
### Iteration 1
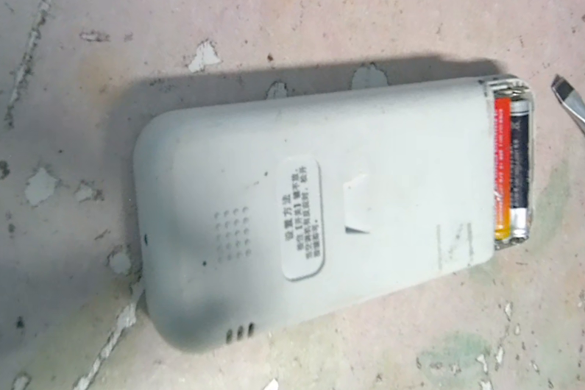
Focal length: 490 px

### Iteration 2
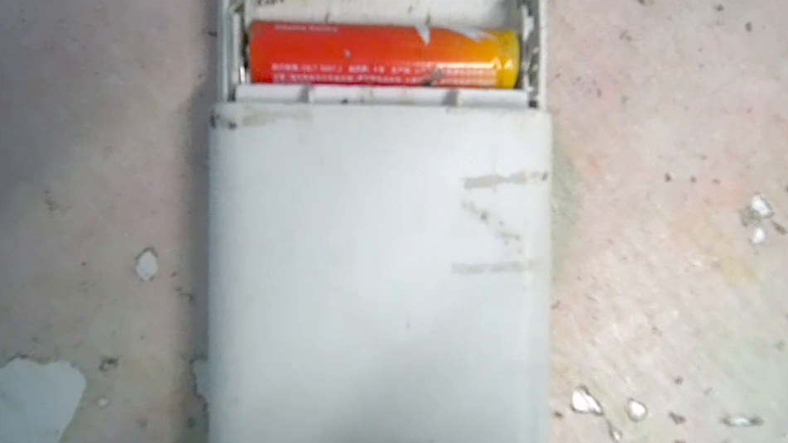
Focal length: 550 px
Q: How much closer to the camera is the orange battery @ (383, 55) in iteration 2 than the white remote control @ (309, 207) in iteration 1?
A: 39 mm
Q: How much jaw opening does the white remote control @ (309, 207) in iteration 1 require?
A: 53 mm
